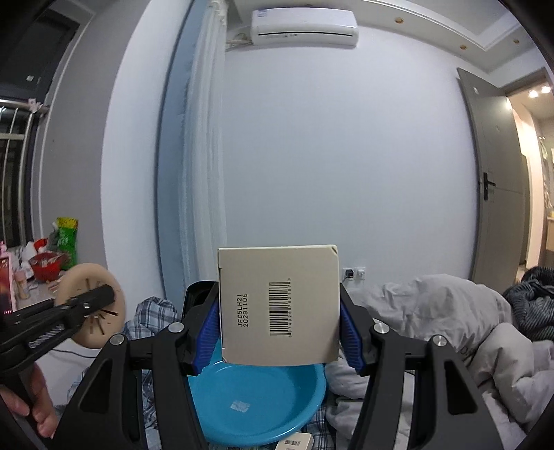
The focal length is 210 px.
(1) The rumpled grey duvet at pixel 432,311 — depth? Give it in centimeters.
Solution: about 33.7 cm
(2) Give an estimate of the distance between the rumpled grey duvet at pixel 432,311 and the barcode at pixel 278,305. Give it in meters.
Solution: about 0.437 m
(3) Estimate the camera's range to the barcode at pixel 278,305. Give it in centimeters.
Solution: about 8.8 cm
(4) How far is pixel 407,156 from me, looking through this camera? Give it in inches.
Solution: about 48.3 in
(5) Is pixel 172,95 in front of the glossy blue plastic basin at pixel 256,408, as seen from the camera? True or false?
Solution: false
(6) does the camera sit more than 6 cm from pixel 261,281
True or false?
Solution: true
